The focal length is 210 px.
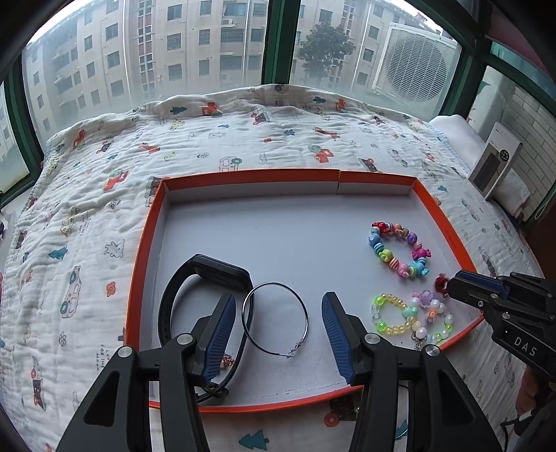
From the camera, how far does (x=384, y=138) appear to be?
35.1cm

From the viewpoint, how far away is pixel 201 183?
193 mm

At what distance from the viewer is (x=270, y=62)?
29.9 centimetres

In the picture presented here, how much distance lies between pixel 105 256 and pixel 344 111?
498 mm

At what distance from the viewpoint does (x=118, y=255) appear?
160 millimetres

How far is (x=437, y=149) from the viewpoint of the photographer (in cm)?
38.8

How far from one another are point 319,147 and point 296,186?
119 millimetres

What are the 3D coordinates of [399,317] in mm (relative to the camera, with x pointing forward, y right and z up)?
(147, 99, -62)

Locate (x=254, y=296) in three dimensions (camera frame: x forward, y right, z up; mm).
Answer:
(151, -17, -40)

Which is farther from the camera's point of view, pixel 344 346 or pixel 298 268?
pixel 298 268

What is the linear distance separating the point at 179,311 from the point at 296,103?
1.322ft

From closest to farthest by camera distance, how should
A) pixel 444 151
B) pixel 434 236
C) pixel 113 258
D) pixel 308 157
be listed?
1. pixel 113 258
2. pixel 434 236
3. pixel 308 157
4. pixel 444 151

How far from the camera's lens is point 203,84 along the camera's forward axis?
0.32m

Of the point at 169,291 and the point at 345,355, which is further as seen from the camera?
the point at 169,291

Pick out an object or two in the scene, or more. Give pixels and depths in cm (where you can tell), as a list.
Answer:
- white box (495, 163)
- small gold charm (226, 361)
- thin silver hoop (275, 320)
- orange-rimmed tray (250, 175): 19.9 cm
- black wristband (205, 274): 14.7 cm

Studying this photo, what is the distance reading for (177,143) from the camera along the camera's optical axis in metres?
0.26

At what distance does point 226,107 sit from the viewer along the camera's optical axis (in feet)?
1.08

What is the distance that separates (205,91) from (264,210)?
32.6 cm
